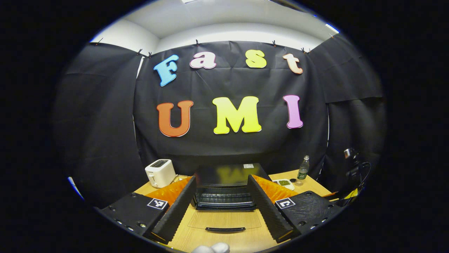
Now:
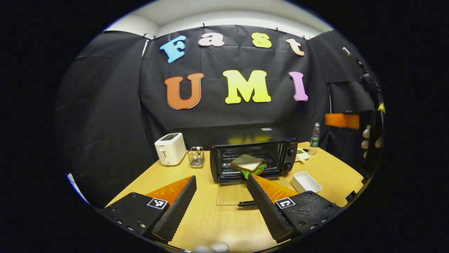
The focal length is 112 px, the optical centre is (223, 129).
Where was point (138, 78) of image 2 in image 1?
[133, 100]
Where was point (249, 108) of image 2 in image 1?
[238, 138]
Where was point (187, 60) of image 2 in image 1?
[178, 84]
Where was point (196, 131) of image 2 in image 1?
[185, 158]
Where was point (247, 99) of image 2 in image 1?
[235, 130]
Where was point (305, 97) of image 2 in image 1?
[299, 124]
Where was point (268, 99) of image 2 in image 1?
[259, 128]
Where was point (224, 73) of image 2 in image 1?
[214, 100]
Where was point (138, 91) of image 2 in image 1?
[132, 114]
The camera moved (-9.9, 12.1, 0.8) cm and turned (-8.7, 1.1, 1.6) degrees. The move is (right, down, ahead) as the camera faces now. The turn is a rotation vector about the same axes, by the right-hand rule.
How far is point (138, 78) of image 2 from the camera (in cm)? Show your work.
Same point in image 1: (133, 100)
Lens distortion: too large to triangulate
Estimated depth ≈ 64.7 cm
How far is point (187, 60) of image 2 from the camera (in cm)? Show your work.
Same point in image 1: (178, 84)
Lens distortion: too large to triangulate
Estimated depth ≈ 71.3 cm
